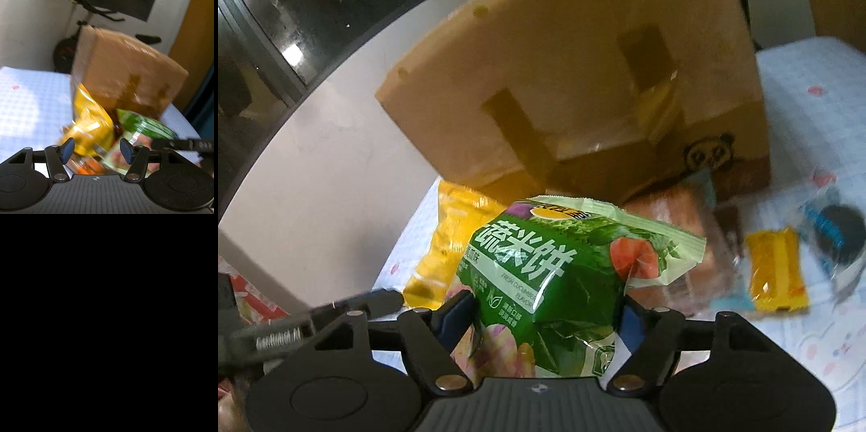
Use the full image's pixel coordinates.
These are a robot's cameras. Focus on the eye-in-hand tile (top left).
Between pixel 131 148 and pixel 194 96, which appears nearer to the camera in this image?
pixel 131 148

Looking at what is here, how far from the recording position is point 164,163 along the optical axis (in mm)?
70

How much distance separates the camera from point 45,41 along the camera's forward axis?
1.035 meters

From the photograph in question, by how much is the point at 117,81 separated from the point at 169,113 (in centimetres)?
44.7

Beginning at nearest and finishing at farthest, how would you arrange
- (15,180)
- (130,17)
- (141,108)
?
(15,180), (141,108), (130,17)

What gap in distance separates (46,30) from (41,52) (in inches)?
9.46

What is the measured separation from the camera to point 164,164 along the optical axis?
6.9 centimetres

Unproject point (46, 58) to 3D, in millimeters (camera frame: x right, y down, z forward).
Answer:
(-646, -535, 1165)

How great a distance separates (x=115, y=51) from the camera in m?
0.197

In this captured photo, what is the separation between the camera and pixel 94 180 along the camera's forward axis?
0.054 metres

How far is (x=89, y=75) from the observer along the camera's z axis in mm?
218

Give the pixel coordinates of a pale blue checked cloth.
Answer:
(8, 102)

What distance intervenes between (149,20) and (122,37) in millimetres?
1311

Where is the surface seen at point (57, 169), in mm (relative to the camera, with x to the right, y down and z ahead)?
(-28, 37, 62)

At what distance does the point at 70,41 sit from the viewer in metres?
1.072

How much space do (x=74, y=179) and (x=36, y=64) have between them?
4.372 ft

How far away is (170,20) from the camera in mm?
1000

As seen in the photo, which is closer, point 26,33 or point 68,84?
point 68,84
